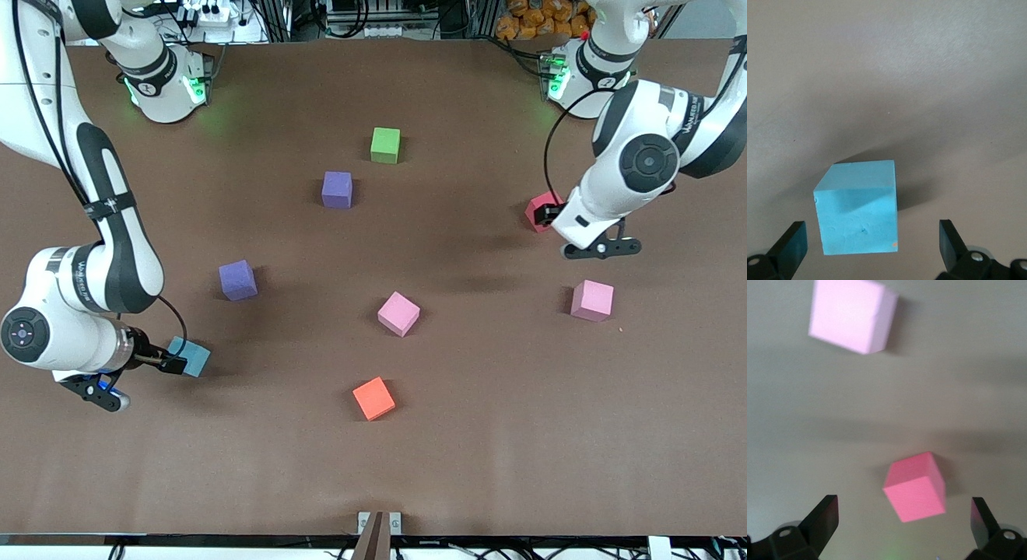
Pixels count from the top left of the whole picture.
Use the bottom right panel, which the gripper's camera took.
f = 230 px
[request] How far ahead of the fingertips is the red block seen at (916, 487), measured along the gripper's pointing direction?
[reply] 10.9cm.
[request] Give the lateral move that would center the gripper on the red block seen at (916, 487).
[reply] Right 0.6cm.
